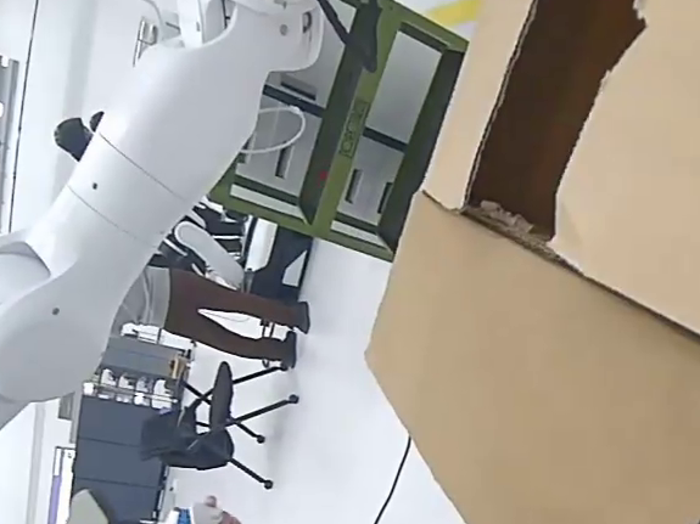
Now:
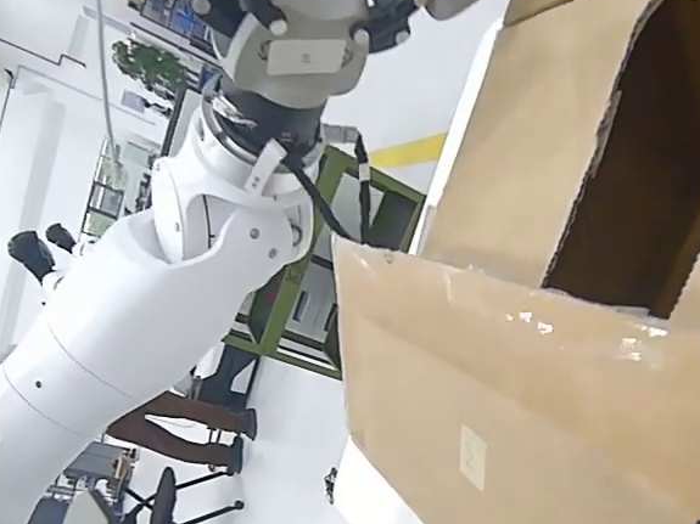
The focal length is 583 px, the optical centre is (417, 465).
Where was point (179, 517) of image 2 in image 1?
[236, 411]
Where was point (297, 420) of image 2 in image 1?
[349, 312]
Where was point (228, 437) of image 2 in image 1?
[281, 331]
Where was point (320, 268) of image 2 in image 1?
[373, 142]
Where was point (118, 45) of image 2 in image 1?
out of view
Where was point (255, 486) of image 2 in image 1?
[309, 380]
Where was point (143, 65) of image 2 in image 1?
out of view
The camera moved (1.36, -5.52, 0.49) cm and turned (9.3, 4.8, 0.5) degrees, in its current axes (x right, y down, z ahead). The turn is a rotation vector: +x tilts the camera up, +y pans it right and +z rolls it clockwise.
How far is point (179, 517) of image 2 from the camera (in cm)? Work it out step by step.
In image 1: (236, 411)
Lens distortion: small
Corrected for the turn = (236, 411) rotated by (-9.3, -4.8, -0.5) degrees = (181, 508)
Disparity in y = 508 - 517 = -9 px, too small to triangulate
Depth by eye: about 347.3 cm
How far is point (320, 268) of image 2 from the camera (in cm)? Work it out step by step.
In image 1: (373, 142)
Lens distortion: too large to triangulate
Depth by eye: about 199.0 cm
